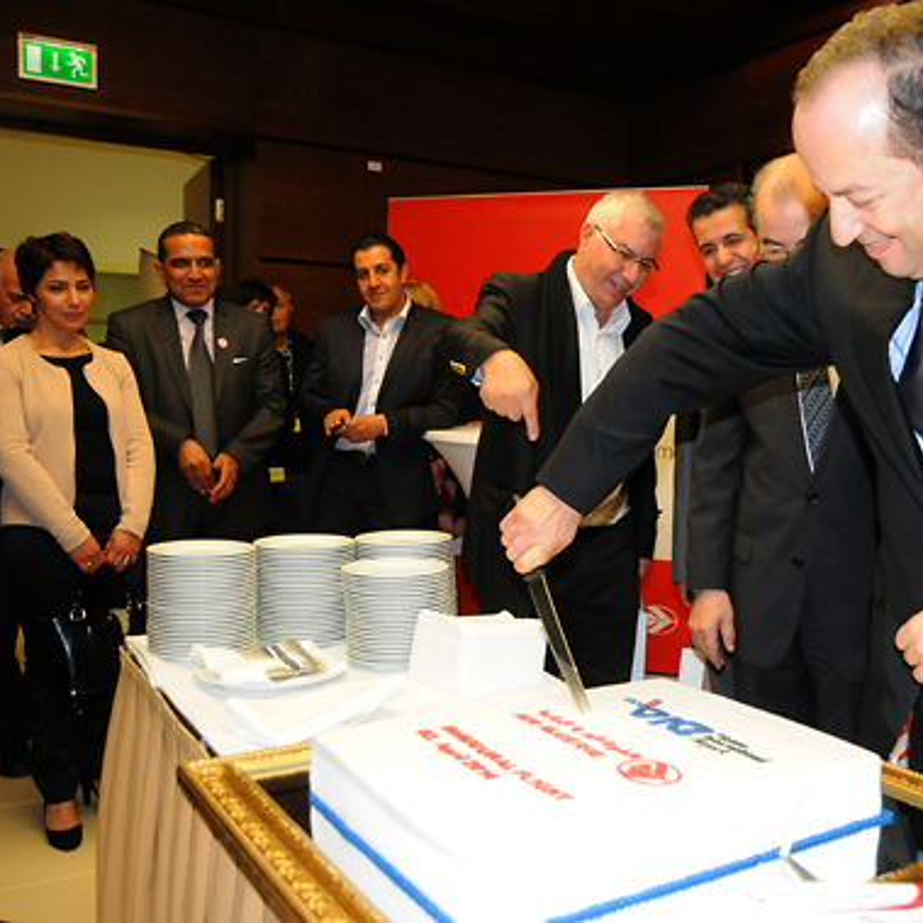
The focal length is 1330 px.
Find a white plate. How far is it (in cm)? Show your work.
Pixel: (276, 683)
Edge pixels: (198, 680), (344, 670)
Size in pixels = sqrt((344 - 198)^2 + (680 - 670)^2) = 146 px
Real size: about 22.1 cm
Distance = focal length * real size / size in pixels = 1330 * 22.1 / 146 = 201.3 cm
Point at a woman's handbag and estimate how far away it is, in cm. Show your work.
Pixel: (86, 656)
Edge pixels: (79, 593), (91, 709)
Size in pixels = sqrt((91 - 79)^2 + (709 - 593)^2) = 117 px
Real size: about 26.3 cm
Distance = focal length * real size / size in pixels = 1330 * 26.3 / 117 = 299.0 cm
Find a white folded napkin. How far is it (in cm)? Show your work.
Pixel: (310, 709)
Edge pixels: (232, 729), (403, 687)
Size in pixels = sqrt((403 - 232)^2 + (729 - 687)^2) = 176 px
Real size: about 23.9 cm
Distance = focal length * real size / size in pixels = 1330 * 23.9 / 176 = 180.6 cm
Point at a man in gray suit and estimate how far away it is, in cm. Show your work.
Pixel: (782, 519)
Edge pixels: (773, 164), (792, 719)
Size in pixels = sqrt((792 - 773)^2 + (719 - 164)^2) = 555 px
Real size: about 107.4 cm
Distance = focal length * real size / size in pixels = 1330 * 107.4 / 555 = 257.4 cm
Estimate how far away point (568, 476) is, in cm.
186.9
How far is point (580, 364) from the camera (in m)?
3.274
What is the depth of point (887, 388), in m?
1.721
